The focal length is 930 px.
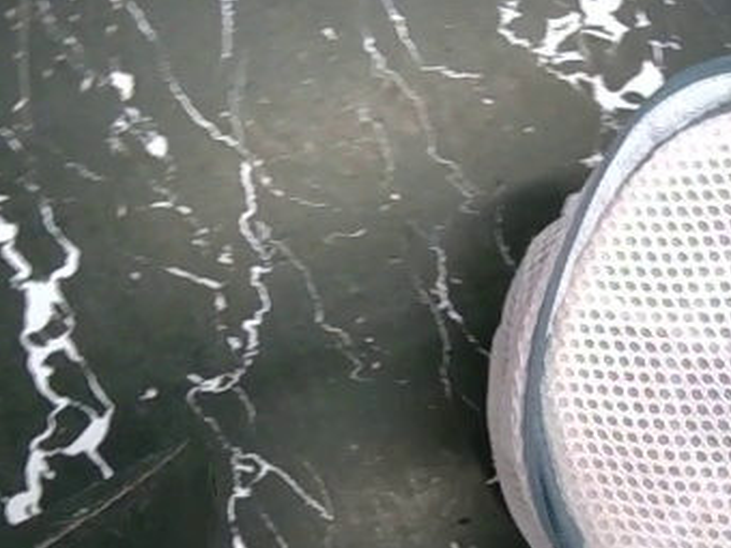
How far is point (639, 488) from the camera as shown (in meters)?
0.222

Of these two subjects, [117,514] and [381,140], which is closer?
[117,514]

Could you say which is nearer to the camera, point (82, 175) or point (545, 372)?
point (545, 372)

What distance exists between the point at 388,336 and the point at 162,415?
0.263ft

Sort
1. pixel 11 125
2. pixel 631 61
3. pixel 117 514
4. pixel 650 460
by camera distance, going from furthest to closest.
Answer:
pixel 631 61
pixel 11 125
pixel 650 460
pixel 117 514

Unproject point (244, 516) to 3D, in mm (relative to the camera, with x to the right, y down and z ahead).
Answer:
(-41, 84, 322)

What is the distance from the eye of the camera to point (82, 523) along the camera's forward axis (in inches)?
4.33

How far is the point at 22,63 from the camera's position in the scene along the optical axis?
0.316 metres

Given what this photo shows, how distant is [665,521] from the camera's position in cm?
22.0

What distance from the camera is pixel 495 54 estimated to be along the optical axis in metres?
0.333

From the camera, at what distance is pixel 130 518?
119mm

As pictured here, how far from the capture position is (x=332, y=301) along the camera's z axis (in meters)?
0.326

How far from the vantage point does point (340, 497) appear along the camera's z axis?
326 mm

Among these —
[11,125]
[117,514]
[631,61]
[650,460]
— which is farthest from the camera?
[631,61]

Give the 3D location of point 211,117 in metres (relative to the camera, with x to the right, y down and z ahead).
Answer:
(-0.049, -0.051, 0.322)

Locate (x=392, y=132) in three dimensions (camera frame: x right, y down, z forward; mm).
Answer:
(10, -49, 329)

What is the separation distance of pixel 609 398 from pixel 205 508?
0.116m

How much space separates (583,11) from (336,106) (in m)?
0.096

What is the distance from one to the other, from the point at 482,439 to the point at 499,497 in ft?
0.075

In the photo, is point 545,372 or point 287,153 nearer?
point 545,372

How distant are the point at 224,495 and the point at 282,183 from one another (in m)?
0.108

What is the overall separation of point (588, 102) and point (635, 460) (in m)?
0.158

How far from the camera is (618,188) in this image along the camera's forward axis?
23.3 cm
